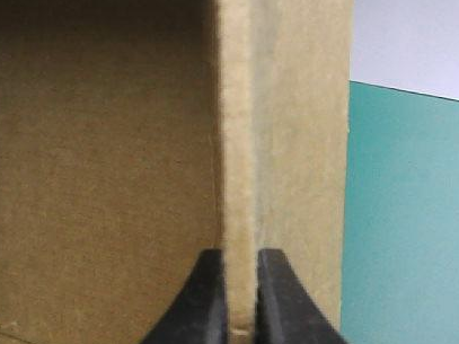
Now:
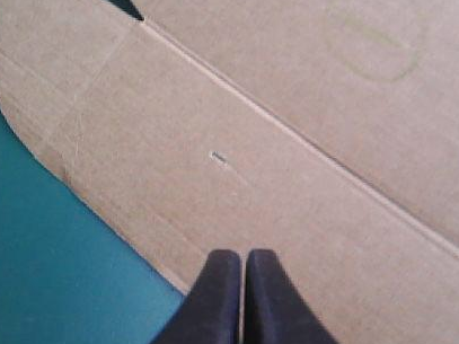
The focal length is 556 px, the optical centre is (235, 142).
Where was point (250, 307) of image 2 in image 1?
on the gripper
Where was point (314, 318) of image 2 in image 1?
on the gripper
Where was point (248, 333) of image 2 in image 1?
on the gripper
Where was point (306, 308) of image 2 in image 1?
on the gripper
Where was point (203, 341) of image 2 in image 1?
on the gripper
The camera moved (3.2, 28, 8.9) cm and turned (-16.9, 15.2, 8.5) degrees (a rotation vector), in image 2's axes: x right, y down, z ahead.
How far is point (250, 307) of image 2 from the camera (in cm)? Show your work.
Same point in image 1: it moves with the camera, so can't triangulate
Depth by eye: about 9.9 cm
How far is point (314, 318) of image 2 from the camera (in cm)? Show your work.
Same point in image 1: it moves with the camera, so can't triangulate
Depth by eye: about 9.1 cm
